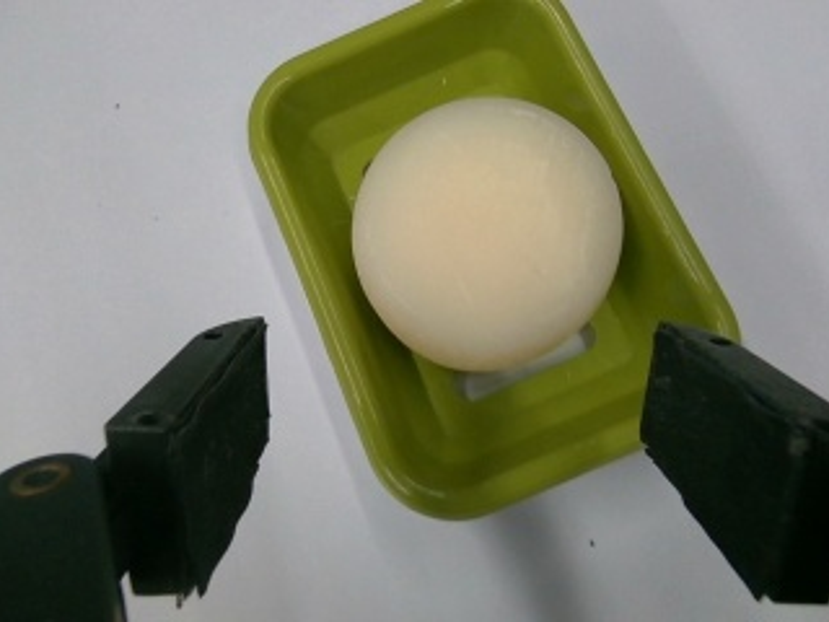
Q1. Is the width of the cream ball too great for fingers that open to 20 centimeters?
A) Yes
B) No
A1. B

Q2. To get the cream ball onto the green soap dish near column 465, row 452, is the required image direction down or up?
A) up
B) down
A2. B

